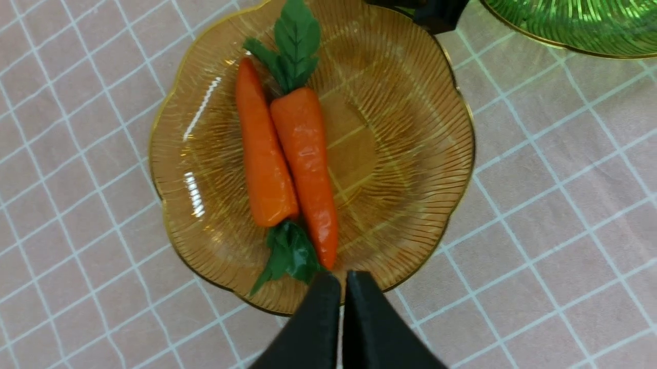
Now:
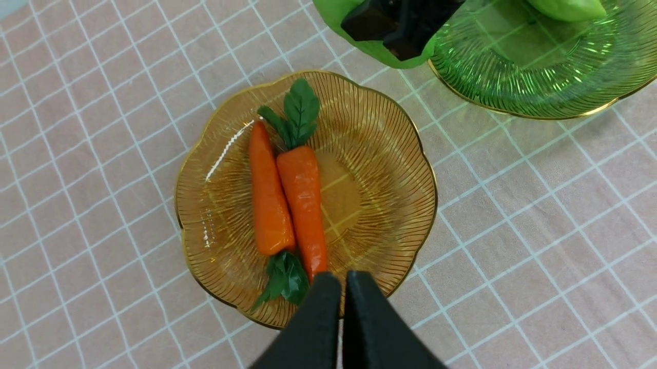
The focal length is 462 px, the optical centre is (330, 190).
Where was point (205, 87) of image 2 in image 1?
[184, 15]
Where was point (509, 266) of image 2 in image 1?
[560, 243]
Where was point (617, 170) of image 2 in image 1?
out of view
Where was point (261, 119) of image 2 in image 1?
[247, 54]
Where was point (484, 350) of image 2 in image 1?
[519, 342]
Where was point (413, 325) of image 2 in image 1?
[434, 312]
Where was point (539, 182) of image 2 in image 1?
[604, 137]
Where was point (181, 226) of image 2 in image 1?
[160, 196]
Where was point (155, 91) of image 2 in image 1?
[124, 22]
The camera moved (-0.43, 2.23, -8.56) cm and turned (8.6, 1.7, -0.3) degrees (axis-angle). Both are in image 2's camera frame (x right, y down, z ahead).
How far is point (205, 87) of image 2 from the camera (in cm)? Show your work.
Match in image 1: (184, 15)
Lens distortion: small
With the camera's turn undone = (184, 15) rotated by (-8.6, -1.7, 0.3) degrees = (176, 89)
Shift in x = 176 - 205 = -29 px
Pixels from centre = 176 - 330 = -154 px
Depth = (focal length × move right - pixels from centre × move ahead) / shift = (462 × (-0.43) - (-154) × (-8.56)) / (-29) = (-198.66 - 1318.24) / (-29) = -1516.9 / (-29) = 52.3 cm
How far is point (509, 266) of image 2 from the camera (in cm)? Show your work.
Match in image 1: (560, 243)
Lens distortion: small
With the camera's turn undone = (560, 243) rotated by (-8.6, -1.7, 0.3) degrees = (549, 315)
Shift in y = 315 - 266 = 49 px
Pixels from centre = 315 - 190 = 125 px
Depth = (focal length × move down - pixels from centre × move ahead) / shift = (462 × 2.23 - 125 × (-8.56)) / 49 = (1030.26 - (-1070)) / 49 = 2100.26 / 49 = 42.9 cm
